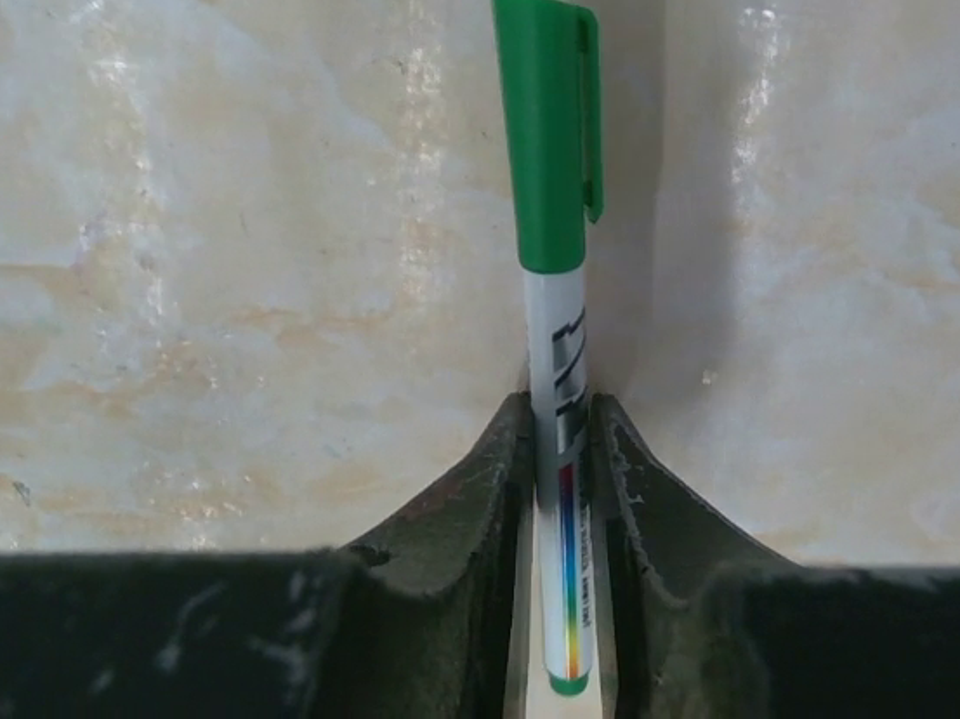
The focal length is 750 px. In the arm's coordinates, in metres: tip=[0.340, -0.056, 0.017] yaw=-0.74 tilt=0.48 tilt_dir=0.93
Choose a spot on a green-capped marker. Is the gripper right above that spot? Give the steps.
Green-capped marker: pixel (551, 129)
Going straight down, the gripper lands at: (566, 410)
Offset right in the picture ≈ -0.002 m
Offset up in the picture ≈ 0.057 m
Picture right, in the arm's axes = (cos(yaw), sin(yaw)) = (cos(-0.74), sin(-0.74)) = (0.738, -0.674)
Picture up, in the arm's axes = (-sin(yaw), cos(yaw)) = (0.674, 0.738)
Move = offset right × picture right + offset up × picture up = -0.002 × (0.738, -0.674) + 0.057 × (0.674, 0.738) = (0.037, 0.043) m
New position = tip + move = (0.340, -0.056) + (0.037, 0.043) = (0.377, -0.013) m
Length of the move = √(0.037² + 0.043²) = 0.057 m
Lined up (within 0.02 m)? 0.057 ≥ 0.02, so no
